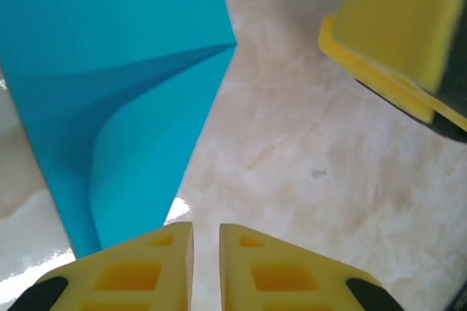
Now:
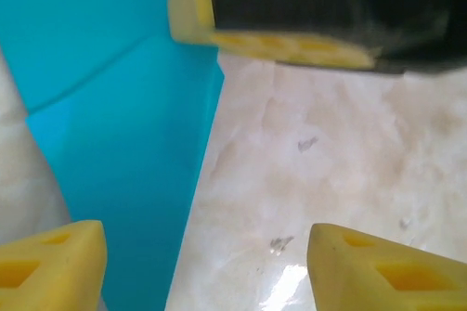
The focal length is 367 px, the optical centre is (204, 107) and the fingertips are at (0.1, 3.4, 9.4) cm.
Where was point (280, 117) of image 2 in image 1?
[314, 143]
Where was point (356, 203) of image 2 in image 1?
[322, 235]
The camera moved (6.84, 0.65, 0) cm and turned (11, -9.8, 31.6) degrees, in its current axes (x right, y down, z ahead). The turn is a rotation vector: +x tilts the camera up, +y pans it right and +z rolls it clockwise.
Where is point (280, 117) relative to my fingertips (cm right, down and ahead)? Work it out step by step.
Match in image 1: (314, 143)
Lens distortion: small
Without the rotation = (314, 143) rotated by (-11, 9.8, -31.6) degrees = (410, 130)
Shift in x = 410 − 280 = 130 px
Pixels from centre = 410 − 204 = 206 px
Depth = (focal length × move right − pixels from centre × move ahead) ÷ shift = (367 × 6.84 − 206 × 0) ÷ 130 = (2510.28 − 0) ÷ 130 = 2510.28 ÷ 130 = 19.3 cm
Right of the camera = (x − centre x) × depth ÷ focal length = (280 − 204) × 19.3 ÷ 367 = 4.0 cm
Down from the camera = (y − centre y) × depth ÷ focal length = (117 − 107) × 19.3 ÷ 367 = 0.5 cm
From the fingertips = (right, down, depth) − fingertips = (4.0, 0.5, 19.3) − (0.1, 3.4, 9.4) = (3.9, -2.9, 9.9) cm
Would closing now pinch that exact spot? no
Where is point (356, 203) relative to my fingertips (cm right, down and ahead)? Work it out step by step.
Match in image 1: (322, 235)
Lens distortion: small
Without the rotation = (322, 235) rotated by (-11, 9.8, -31.6) degrees = (486, 216)
Shift in x = 486 − 356 = 130 px
Pixels from centre = 486 − 204 = 282 px
Depth = (focal length × move right − pixels from centre × move ahead) ÷ shift = (367 × 6.84 − 282 × 0) ÷ 130 = (2510.28 − 0) ÷ 130 = 2510.28 ÷ 130 = 19.3 cm
Right of the camera = (x − centre x) × depth ÷ focal length = (356 − 204) × 19.3 ÷ 367 = 8.0 cm
Down from the camera = (y − centre y) × depth ÷ focal length = (203 − 107) × 19.3 ÷ 367 = 5.0 cm
From the fingertips = (right, down, depth) − fingertips = (8.0, 5.0, 19.3) − (0.1, 3.4, 9.4) = (7.9, 1.6, 9.9) cm
Would closing now pinch that exact spot? no
